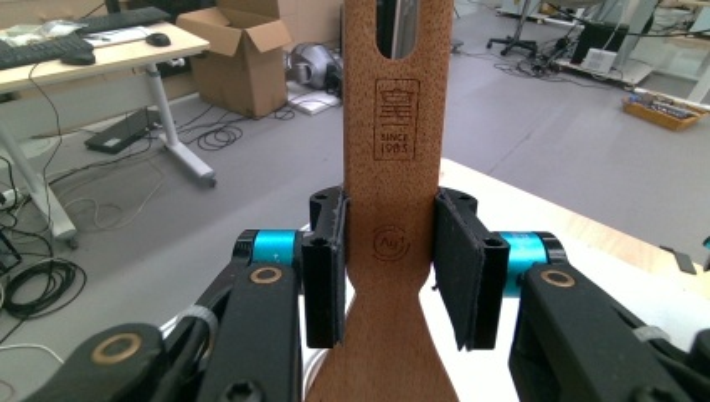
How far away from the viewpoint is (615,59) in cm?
301.0

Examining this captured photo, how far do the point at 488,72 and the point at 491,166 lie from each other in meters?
1.556

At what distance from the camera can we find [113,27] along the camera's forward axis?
1.397 m

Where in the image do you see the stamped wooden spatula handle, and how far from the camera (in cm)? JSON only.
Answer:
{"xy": [399, 201], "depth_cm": 8.9}

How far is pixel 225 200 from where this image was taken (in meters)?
1.641

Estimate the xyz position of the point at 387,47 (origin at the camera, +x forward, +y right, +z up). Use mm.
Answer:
(84, 7, 36)

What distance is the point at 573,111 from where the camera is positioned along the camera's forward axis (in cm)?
260.8

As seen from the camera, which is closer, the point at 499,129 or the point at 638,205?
the point at 638,205

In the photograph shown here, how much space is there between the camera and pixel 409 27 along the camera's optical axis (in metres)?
0.084

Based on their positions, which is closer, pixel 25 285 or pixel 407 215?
pixel 407 215

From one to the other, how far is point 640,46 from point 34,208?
15.949 feet

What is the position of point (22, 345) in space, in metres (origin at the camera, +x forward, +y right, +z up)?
(1.072, -0.987, -0.430)

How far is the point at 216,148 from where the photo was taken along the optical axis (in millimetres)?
1991

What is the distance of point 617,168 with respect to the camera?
2028mm

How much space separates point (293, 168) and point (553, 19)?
4528 mm

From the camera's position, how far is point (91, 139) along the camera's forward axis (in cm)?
194.1

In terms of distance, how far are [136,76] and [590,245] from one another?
1.842 m
